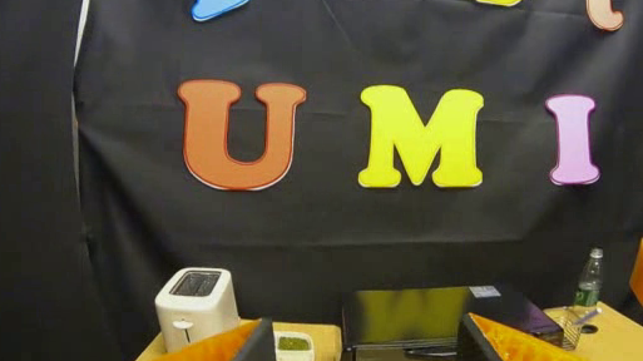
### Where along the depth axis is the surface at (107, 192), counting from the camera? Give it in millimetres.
882 mm.

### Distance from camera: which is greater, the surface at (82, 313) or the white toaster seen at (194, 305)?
My answer is the surface at (82, 313).

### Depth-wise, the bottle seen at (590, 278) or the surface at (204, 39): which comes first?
Going with the bottle seen at (590, 278).

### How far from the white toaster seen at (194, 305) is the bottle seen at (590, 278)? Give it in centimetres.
Best guess: 78.5 cm.

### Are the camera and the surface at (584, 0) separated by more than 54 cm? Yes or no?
yes

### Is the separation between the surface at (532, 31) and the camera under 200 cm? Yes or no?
yes

